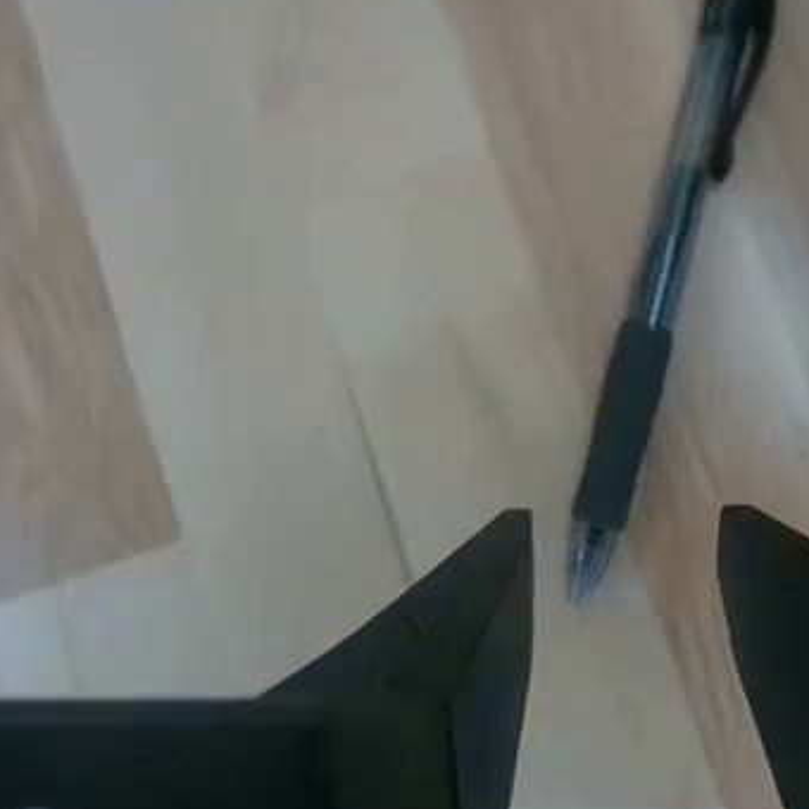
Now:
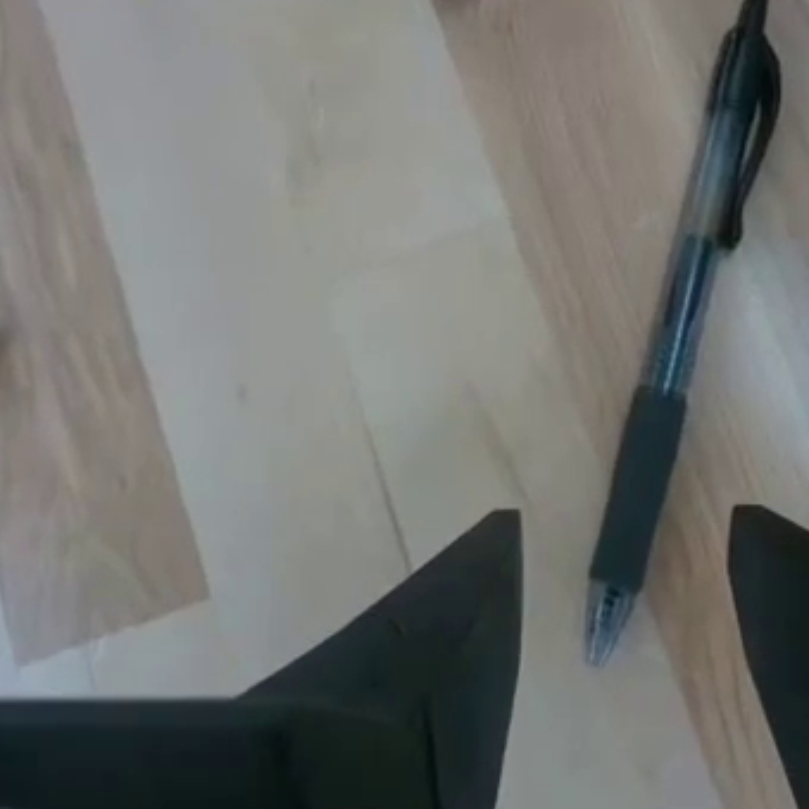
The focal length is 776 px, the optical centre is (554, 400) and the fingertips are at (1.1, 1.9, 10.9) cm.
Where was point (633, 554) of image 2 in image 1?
[617, 494]
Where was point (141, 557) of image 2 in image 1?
[110, 496]
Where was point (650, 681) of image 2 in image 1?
[632, 619]
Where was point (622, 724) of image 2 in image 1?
[603, 663]
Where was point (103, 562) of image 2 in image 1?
[70, 502]
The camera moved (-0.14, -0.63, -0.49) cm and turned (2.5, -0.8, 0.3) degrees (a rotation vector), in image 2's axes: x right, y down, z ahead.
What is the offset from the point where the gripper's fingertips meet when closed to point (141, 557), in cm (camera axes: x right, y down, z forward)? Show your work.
Same point in image 1: (110, 496)
Lens distortion: small
Corrected for the turn = (110, 496) rotated by (-2.5, 0.8, -0.3) degrees = (122, 532)
Disparity in y = 532 - 557 = -25 px
Pixels from centre = 532 - 400 = 132 px
Depth = (focal length × move down - pixels from centre × move ahead) / disparity = (776 × (-0.63) - 132 × (-0.49)) / (-25) = (-488.88 - (-64.68)) / (-25) = -424.2 / (-25) = 17.0 cm
Right of the camera = (x - centre x) × depth / focal length = (141 - 554) × 17.0 / 776 = -9.0 cm
Down from the camera = (y - centre y) × depth / focal length = (557 - 400) × 17.0 / 776 = 3.4 cm
Offset = (right, down, depth) - fingertips = (-9.0, 3.4, 17.0) - (1.1, 1.9, 10.9) = (-10.1, 1.5, 6.1) cm
Would closing now pinch that exact spot? no
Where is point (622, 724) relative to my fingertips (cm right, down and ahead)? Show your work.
Same point in image 1: (603, 663)
Lens distortion: small
Corrected for the turn = (603, 663) rotated by (-2.5, 0.8, -0.3) degrees = (616, 701)
Disparity in y = 701 - 724 = -23 px
Pixels from centre = 701 - 400 = 301 px
Depth = (focal length × move down - pixels from centre × move ahead) / disparity = (776 × (-0.63) - 301 × (-0.49)) / (-23) = (-488.88 - (-147.49)) / (-23) = -341.39 / (-23) = 14.8 cm
Right of the camera = (x - centre x) × depth / focal length = (622 - 554) × 14.8 / 776 = 1.3 cm
Down from the camera = (y - centre y) × depth / focal length = (724 - 400) × 14.8 / 776 = 6.2 cm
Offset = (right, down, depth) - fingertips = (1.3, 6.2, 14.8) - (1.1, 1.9, 10.9) = (0.2, 4.3, 3.9) cm
Would closing now pinch that exact spot? no
